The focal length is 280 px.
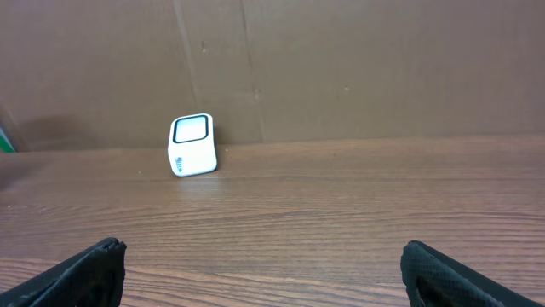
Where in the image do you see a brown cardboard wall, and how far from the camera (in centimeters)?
[341, 59], 54.7 centimeters

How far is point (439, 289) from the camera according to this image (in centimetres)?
7.5

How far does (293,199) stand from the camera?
437 mm

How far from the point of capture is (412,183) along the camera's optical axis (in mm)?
436

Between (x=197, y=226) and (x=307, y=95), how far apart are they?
1.153 ft

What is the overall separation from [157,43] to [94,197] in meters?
0.350

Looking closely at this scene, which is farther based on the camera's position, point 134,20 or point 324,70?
point 134,20

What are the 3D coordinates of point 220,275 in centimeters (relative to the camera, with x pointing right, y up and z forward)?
(-5.7, -14.3, 32.1)

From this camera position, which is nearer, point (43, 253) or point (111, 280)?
point (111, 280)

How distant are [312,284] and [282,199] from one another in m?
0.163

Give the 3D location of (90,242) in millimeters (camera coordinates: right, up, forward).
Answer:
(-263, -132, 401)

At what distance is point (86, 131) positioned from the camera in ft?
2.519

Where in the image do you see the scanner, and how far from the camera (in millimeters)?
(192,146), 536 millimeters

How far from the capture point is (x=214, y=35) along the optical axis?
577 mm

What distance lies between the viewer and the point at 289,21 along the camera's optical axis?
1.760 ft

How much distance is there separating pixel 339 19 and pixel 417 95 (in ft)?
0.706

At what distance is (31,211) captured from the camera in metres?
0.502

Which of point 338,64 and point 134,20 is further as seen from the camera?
point 134,20

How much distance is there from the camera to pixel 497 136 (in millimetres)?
539
